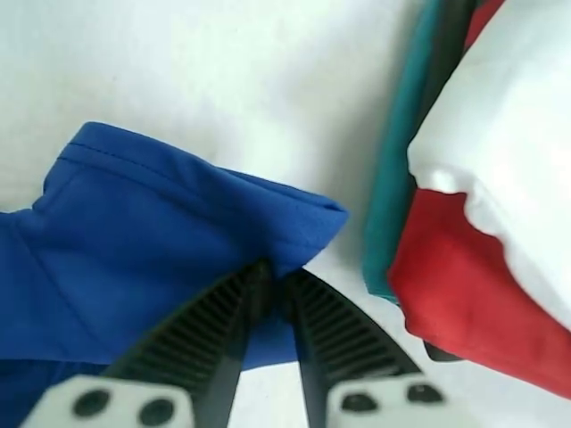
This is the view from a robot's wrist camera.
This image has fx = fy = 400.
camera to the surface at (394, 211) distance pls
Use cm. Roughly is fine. 16 centimeters.
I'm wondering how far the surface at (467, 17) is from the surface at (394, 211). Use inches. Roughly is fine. 3 inches.
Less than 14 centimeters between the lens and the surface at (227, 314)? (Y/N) Y.
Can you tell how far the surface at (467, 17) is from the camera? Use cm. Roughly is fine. 15 centimeters.
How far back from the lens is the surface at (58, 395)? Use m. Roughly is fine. 0.07 meters.
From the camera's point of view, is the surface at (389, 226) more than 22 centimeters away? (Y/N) N.
